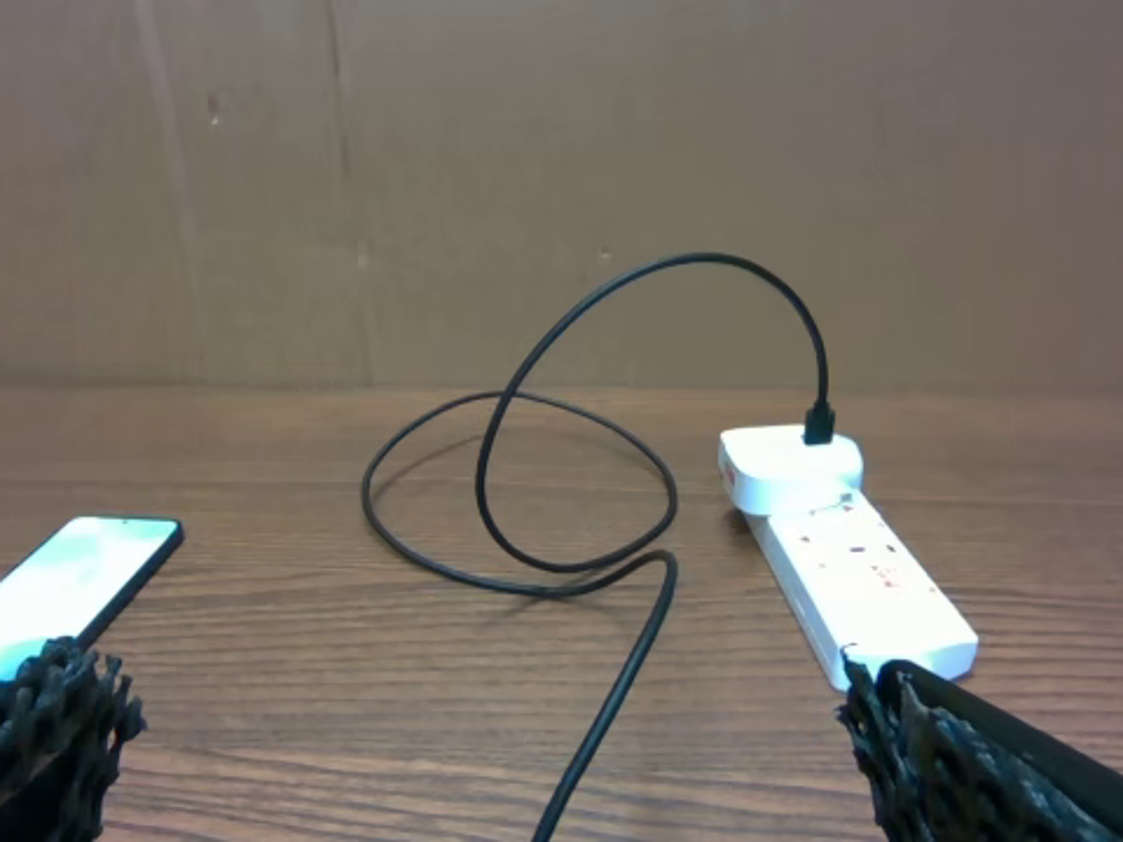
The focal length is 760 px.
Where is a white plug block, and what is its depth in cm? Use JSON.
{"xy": [873, 611], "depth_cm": 33.5}
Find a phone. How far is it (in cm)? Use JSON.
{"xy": [69, 588], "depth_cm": 39.6}
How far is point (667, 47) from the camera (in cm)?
51.1
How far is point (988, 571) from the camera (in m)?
0.39
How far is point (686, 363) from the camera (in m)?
0.61
